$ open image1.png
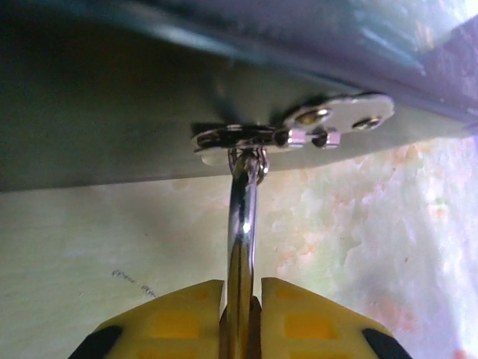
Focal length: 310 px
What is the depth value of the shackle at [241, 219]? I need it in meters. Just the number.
0.070

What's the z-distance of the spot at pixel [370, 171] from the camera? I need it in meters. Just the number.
0.225

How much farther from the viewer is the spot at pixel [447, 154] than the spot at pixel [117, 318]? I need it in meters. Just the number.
0.303

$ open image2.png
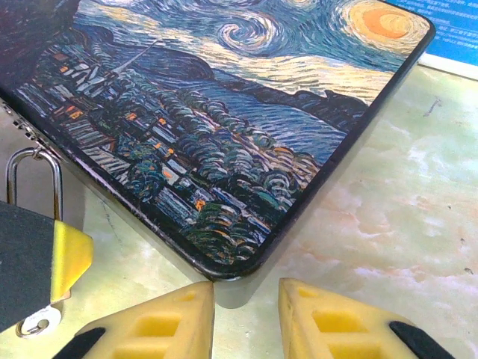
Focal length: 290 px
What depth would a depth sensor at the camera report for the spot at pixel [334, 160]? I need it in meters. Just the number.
0.108

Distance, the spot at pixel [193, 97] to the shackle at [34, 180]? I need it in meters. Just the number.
0.152

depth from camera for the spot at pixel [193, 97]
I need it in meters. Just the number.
0.125

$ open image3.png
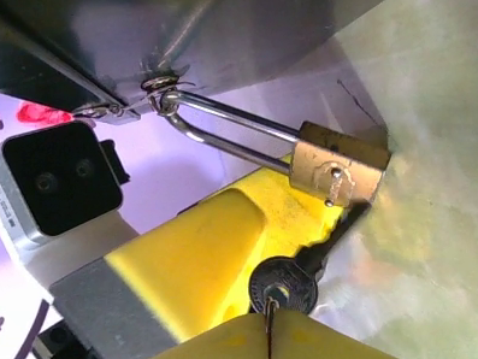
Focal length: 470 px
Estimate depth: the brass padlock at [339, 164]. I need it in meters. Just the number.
0.128

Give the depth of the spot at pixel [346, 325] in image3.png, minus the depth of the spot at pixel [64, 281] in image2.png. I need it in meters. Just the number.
0.114

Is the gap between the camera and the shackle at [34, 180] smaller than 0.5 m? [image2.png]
Yes

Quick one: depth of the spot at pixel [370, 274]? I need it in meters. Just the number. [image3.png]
0.181

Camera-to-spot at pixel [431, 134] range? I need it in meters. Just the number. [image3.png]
0.106

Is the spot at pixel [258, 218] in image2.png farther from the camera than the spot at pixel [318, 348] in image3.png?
Yes

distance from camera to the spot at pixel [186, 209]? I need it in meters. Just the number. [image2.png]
0.098

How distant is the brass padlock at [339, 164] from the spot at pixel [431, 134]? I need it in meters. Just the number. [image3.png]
0.028

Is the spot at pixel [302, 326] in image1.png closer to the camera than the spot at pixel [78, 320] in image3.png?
Yes

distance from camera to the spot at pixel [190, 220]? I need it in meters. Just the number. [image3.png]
0.128

